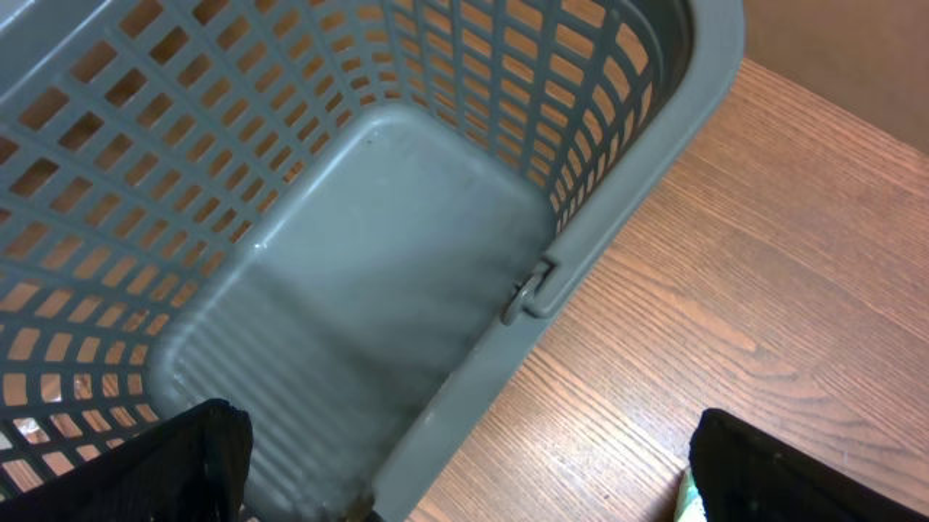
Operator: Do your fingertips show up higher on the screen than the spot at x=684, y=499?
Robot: Yes
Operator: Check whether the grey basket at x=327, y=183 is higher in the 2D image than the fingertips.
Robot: Yes
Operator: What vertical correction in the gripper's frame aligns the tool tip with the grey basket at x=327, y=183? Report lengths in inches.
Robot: Down by 2.4in
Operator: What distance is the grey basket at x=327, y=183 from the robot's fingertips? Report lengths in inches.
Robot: Roughly 15.7in
